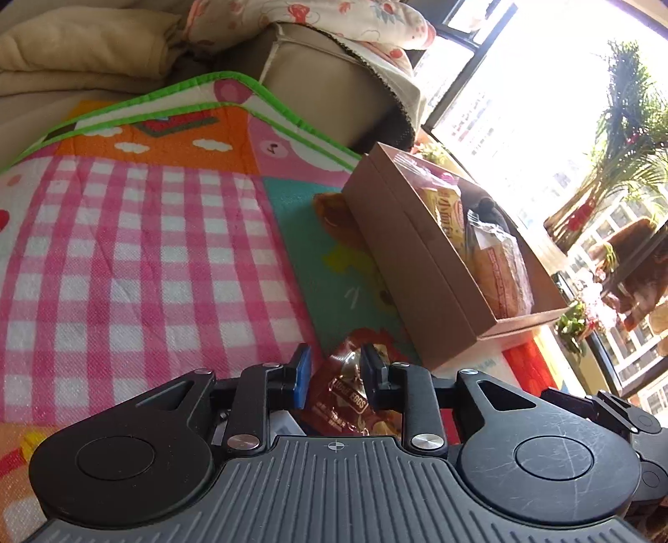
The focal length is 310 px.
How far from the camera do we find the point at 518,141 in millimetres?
1951

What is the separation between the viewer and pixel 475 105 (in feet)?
7.141

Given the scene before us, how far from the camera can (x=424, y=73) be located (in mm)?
2540

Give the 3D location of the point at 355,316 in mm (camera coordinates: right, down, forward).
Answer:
(14, 28, 214)

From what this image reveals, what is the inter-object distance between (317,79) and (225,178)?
0.192 m

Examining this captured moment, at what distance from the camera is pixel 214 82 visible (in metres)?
0.288

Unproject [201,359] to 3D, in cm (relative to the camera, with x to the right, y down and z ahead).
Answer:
(-6.8, 4.2, 14.5)

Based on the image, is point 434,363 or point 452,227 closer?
point 434,363

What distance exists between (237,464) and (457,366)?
0.213 metres

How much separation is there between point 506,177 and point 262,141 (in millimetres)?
2357

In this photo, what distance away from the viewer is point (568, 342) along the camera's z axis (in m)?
1.267

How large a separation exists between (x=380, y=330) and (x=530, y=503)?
0.180m

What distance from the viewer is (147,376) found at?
124mm

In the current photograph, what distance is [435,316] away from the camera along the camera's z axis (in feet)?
0.676

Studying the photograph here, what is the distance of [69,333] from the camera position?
0.110 m

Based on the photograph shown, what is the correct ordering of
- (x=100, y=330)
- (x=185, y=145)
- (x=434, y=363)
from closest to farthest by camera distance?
(x=100, y=330), (x=434, y=363), (x=185, y=145)

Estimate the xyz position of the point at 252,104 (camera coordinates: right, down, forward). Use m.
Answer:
(-0.097, -0.201, 0.319)

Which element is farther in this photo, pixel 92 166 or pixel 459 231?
pixel 459 231

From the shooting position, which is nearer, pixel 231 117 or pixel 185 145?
pixel 185 145

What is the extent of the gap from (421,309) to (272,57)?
0.313m

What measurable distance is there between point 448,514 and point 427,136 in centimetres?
275.9

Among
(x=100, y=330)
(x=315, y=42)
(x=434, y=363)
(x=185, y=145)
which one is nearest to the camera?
(x=100, y=330)

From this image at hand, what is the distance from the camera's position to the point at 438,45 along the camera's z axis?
2.336 metres
